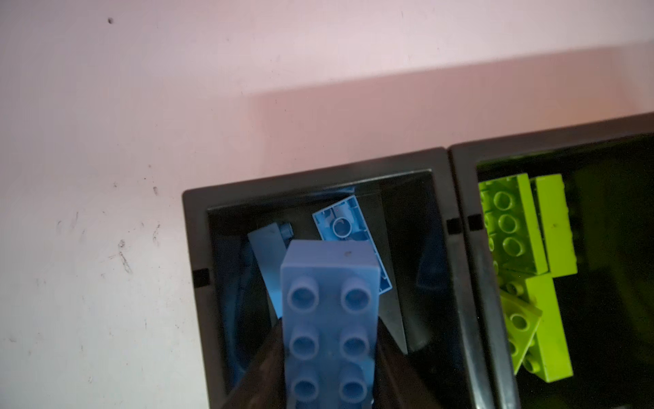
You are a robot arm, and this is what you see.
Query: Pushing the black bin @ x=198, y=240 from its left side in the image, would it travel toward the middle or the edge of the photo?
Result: the middle
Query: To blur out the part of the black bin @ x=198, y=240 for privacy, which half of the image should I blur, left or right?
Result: left
